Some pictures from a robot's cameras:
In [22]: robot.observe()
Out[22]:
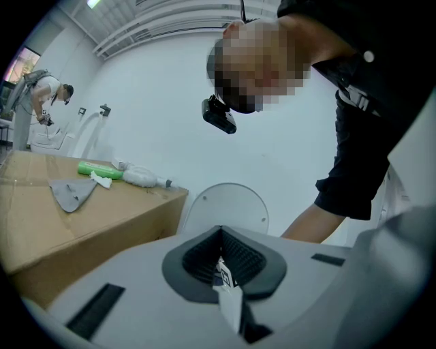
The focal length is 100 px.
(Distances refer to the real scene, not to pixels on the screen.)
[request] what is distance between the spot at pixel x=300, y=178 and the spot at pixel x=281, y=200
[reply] ~0.216 meters
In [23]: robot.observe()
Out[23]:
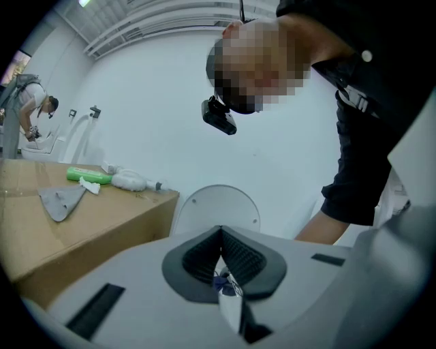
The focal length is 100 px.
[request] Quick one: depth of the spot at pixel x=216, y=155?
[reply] Maybe 0.624 meters.
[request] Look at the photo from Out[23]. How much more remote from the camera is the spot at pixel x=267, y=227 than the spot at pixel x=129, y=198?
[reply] It's 0.300 meters deeper.
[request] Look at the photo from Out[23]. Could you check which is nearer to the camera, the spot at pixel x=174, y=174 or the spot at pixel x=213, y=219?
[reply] The spot at pixel x=213, y=219 is closer to the camera.
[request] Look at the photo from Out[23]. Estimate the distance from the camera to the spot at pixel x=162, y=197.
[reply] About 0.483 meters from the camera.
